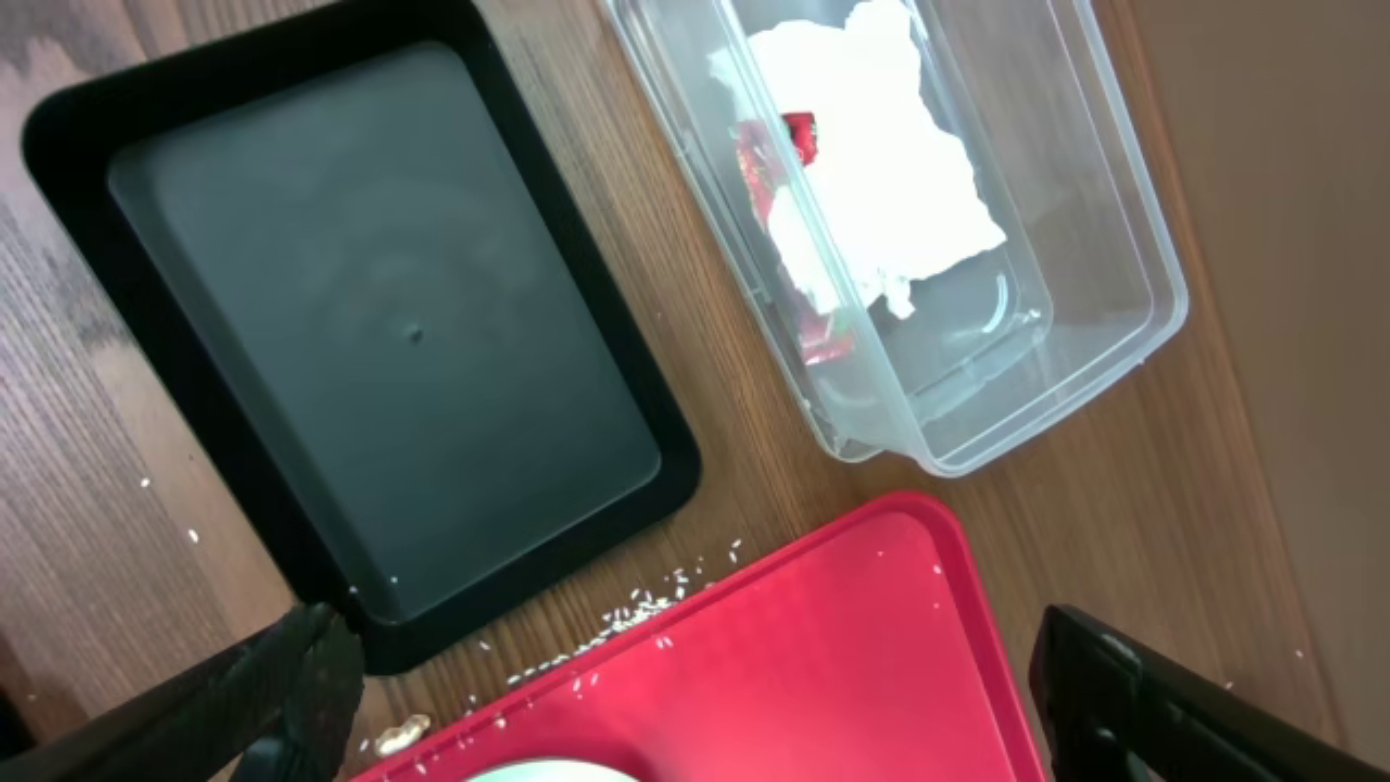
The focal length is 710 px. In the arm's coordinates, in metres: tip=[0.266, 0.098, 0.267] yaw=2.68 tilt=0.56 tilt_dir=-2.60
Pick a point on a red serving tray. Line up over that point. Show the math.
Red serving tray: at (828, 676)
Spot straight below the gripper: (517, 459)
Error right in the picture: about 0.182 m
Error up in the picture: about -0.132 m
Picture right, in the arm's axes = (cos(yaw), sin(yaw)) = (cos(2.68), sin(2.68)) = (-0.895, 0.445)
Picture up, in the arm's axes = (-sin(yaw), cos(yaw)) = (-0.445, -0.895)
Move = error right * picture right + error up * picture up = 0.182 * (-0.895, 0.445) + (-0.132) * (-0.445, -0.895) = (-0.104, 0.199) m
New position = tip + move = (0.266, 0.098) + (-0.104, 0.199) = (0.162, 0.297) m
Distance to move = sqrt((-0.104)^2 + 0.199^2) = 0.225 m
Lined up before moving (within 0.02 m)? 0.225 >= 0.02, so no
